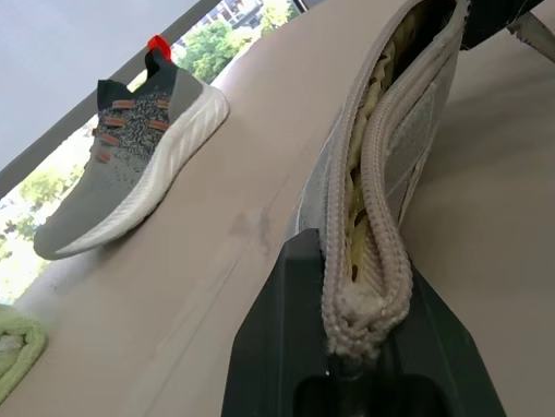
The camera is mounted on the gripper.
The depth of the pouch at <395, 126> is 94 millimeters.
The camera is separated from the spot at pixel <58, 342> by 347 millimeters.
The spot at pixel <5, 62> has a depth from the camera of 679 millimeters.
